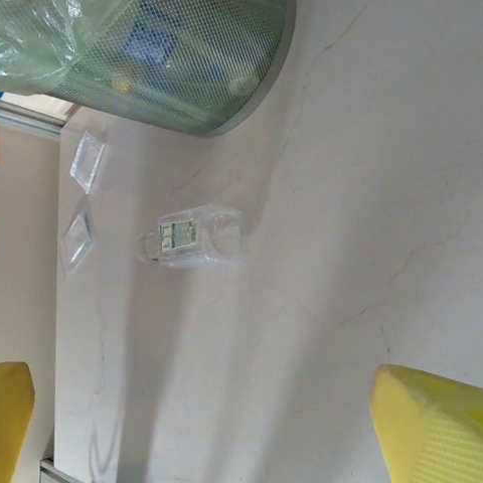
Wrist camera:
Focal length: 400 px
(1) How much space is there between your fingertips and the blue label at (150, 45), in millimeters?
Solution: 304
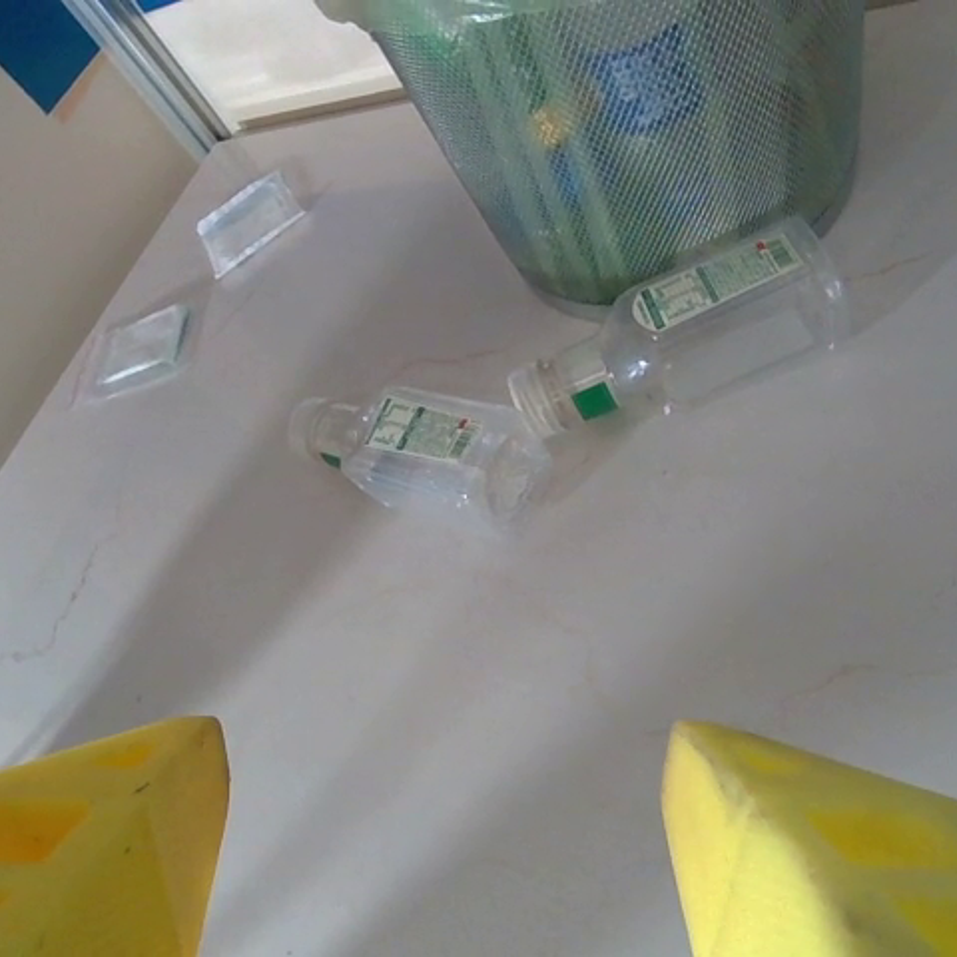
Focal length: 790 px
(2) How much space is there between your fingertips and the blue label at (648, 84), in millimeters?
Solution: 320
